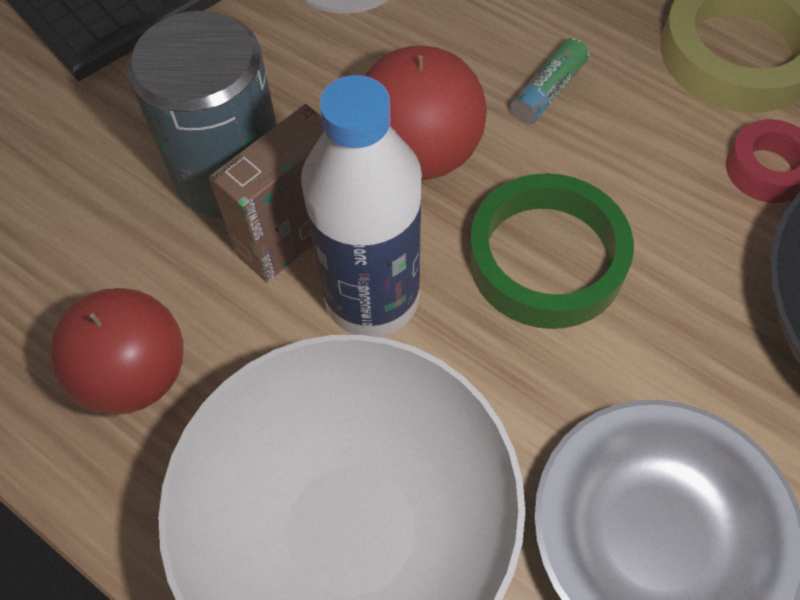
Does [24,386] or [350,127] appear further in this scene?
[24,386]

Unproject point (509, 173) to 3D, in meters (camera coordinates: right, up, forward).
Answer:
(0.073, 0.084, 0.551)

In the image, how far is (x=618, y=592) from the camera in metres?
0.420

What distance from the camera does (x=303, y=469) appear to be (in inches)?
17.76

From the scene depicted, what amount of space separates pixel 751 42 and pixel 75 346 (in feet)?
1.652

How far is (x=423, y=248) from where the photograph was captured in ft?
1.719

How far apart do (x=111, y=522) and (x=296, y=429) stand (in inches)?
4.32

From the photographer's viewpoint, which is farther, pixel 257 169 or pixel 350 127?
pixel 257 169

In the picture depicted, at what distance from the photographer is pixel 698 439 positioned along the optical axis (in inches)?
17.52

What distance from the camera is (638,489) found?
44.5 centimetres

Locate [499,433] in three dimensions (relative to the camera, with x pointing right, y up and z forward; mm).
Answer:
(48, -64, 399)

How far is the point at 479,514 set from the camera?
0.419m

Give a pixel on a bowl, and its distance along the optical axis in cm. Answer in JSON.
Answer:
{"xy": [666, 510], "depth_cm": 44.0}

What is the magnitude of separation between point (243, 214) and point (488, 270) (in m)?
0.145

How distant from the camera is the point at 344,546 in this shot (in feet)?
1.421

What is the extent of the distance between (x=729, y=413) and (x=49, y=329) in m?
0.401

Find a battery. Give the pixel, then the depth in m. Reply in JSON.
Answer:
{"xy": [549, 81], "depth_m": 0.561}

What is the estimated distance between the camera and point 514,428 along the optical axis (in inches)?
18.37

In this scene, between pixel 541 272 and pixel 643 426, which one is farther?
pixel 541 272
